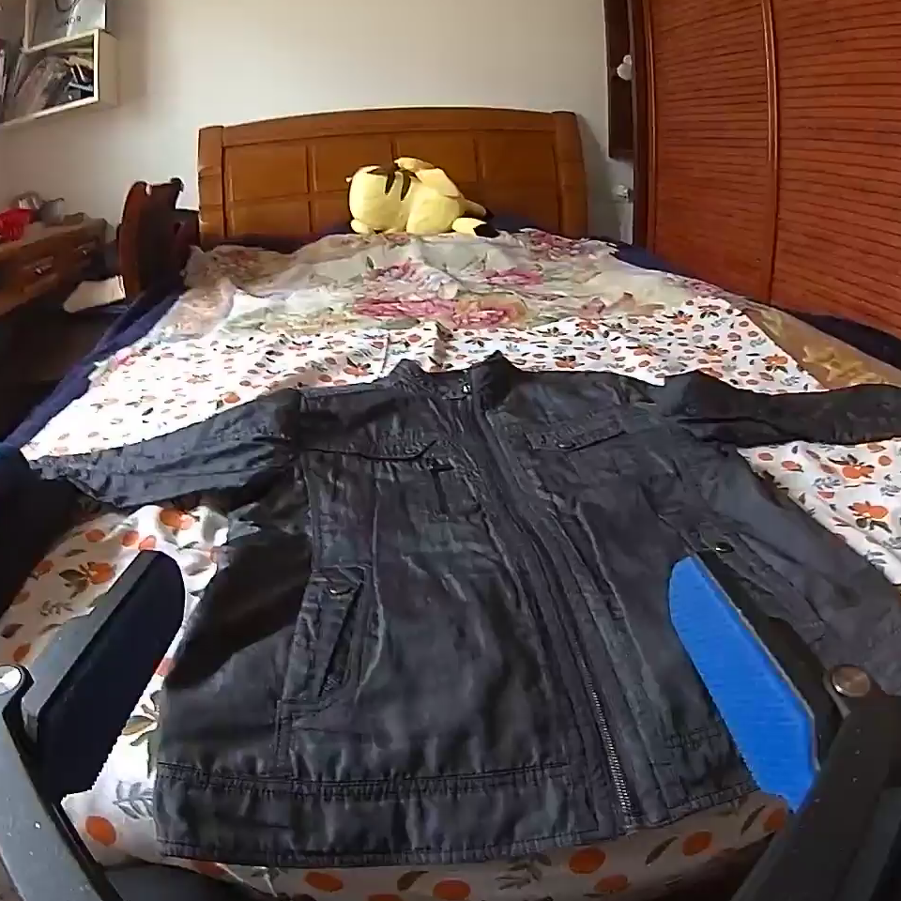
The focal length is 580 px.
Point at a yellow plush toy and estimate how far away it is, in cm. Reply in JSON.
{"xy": [409, 196], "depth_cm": 175.9}
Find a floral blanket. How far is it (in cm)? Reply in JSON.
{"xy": [399, 281], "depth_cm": 146.7}
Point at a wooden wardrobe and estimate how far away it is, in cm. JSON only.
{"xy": [842, 115], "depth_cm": 81.5}
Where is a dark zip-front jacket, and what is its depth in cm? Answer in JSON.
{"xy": [430, 658], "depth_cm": 30.2}
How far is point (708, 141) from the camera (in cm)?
134.9
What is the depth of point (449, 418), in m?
0.682
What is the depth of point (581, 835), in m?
0.211
